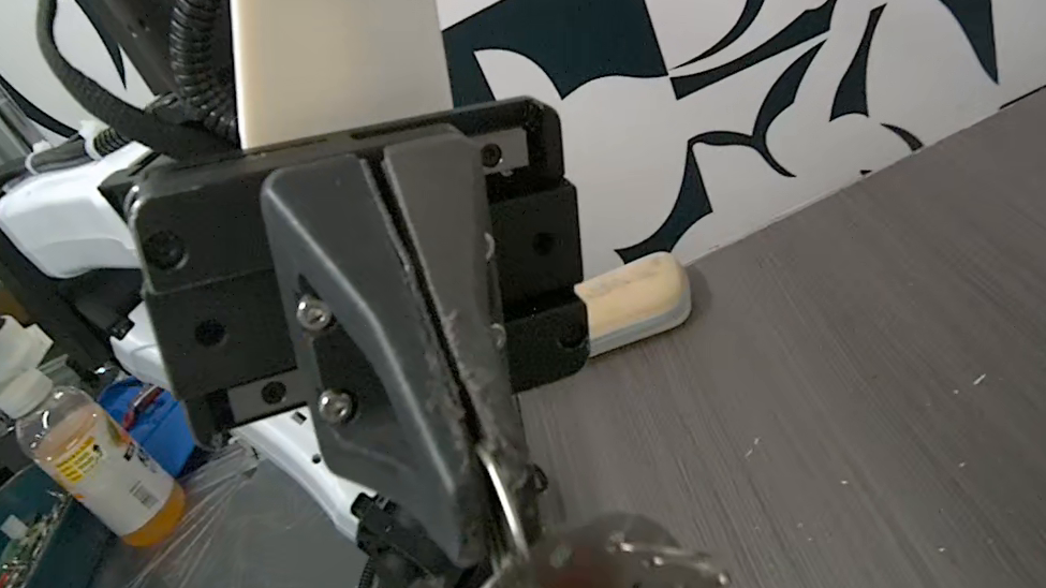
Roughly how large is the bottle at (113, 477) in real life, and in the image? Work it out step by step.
Real size ≈ 20.3 cm
Edge pixels: (12, 381), (170, 532)
Size in the image = sqrt((170 - 12)^2 + (532 - 381)^2) = 219 px
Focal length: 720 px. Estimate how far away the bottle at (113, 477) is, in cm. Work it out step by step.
Distance from the camera = focal length * real size / size in the image = 720 * 20.3 / 219 = 66.7 cm
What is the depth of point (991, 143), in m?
0.684
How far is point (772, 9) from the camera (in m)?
0.701
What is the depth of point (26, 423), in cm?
65.7
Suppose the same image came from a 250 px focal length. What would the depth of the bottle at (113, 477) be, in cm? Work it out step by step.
Distance from the camera = focal length * real size / size in the image = 250 * 20.3 / 219 = 23.2 cm
